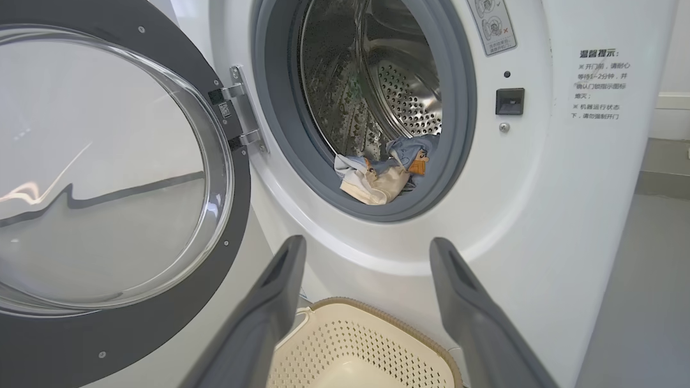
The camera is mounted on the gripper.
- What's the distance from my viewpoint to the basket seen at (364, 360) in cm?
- Around 54.7 cm.
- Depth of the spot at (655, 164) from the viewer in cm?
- Around 71.4 cm.
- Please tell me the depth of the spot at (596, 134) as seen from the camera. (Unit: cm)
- Around 20.5 cm.
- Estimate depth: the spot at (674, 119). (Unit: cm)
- Around 71.6 cm.
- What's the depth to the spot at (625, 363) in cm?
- Around 44.6 cm.
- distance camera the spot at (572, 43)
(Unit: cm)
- Around 19.1 cm.
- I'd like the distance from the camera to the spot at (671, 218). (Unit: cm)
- Around 67.3 cm.
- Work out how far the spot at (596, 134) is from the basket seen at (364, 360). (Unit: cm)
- Around 49.9 cm.
